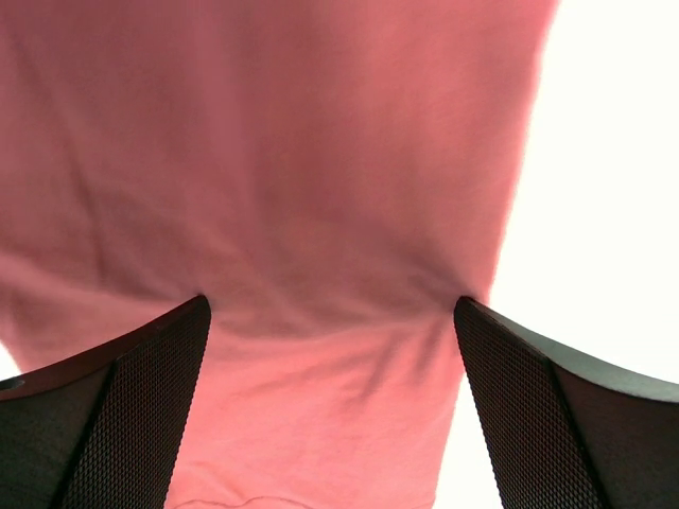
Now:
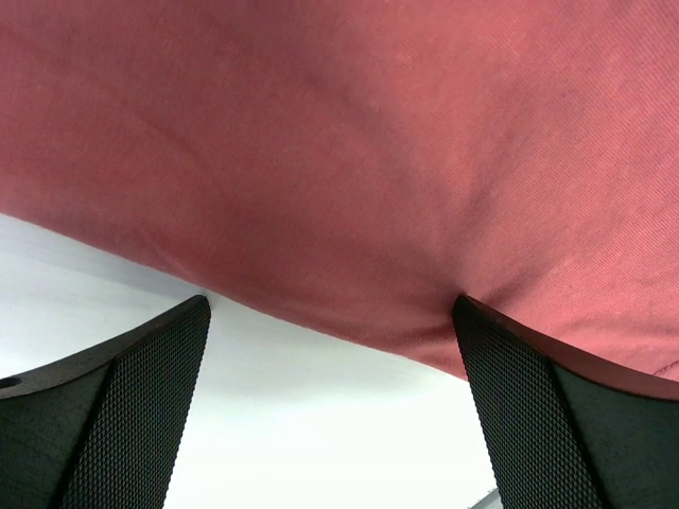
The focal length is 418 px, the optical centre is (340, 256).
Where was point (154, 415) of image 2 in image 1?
on the gripper
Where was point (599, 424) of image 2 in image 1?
on the gripper
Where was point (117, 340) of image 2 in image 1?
on the gripper
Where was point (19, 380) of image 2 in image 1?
on the gripper
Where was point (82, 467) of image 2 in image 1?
on the gripper
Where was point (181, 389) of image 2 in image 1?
on the gripper
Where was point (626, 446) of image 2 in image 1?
on the gripper
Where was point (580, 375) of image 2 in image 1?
on the gripper
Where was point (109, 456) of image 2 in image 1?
on the gripper
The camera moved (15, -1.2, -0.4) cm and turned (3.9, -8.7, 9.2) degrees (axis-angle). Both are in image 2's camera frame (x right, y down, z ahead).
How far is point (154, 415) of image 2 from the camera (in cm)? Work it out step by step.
Same point in image 1: it moves with the camera, so can't triangulate
Depth ≈ 10.6 cm
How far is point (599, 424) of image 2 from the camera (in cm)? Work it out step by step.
Same point in image 1: it moves with the camera, so can't triangulate
Depth ≈ 7.1 cm
